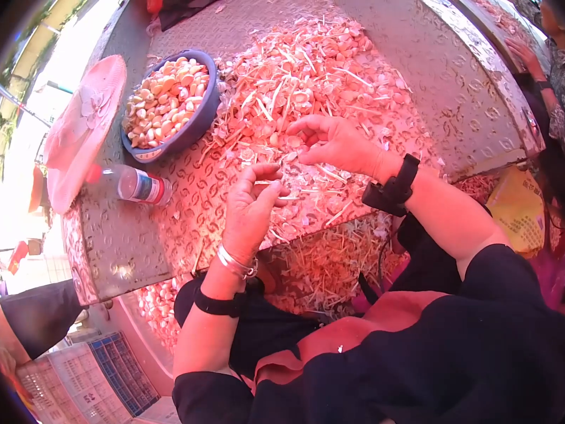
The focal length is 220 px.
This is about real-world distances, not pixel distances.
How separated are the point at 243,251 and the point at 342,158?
165 millimetres

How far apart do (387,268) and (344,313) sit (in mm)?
220

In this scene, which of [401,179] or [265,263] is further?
[265,263]

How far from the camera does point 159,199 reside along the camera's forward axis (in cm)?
42.7

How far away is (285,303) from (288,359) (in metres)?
0.481

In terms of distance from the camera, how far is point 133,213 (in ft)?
1.323

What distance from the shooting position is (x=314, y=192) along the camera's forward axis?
0.397 metres

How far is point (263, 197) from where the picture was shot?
26.4cm

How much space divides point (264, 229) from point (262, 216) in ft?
0.048

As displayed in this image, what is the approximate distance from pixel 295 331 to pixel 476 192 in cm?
84.6

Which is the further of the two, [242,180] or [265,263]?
[265,263]

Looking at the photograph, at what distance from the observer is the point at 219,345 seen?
0.237 meters

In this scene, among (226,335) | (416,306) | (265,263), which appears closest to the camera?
(416,306)

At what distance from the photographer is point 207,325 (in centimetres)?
23.4

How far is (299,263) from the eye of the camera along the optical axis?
69.2 centimetres

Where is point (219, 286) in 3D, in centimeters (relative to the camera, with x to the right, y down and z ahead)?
(-7.6, 8.8, 24.4)

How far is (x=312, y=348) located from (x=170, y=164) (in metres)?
0.496

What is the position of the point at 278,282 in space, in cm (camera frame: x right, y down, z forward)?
(-1.7, 25.0, 74.5)

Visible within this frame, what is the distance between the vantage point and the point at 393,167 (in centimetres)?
24.1

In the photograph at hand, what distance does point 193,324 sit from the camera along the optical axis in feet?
0.774

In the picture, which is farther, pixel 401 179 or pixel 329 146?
pixel 329 146

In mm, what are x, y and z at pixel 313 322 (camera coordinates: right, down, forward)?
(65, 238, 426)

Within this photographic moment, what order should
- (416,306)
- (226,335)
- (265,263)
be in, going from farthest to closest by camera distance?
(265,263) > (226,335) > (416,306)
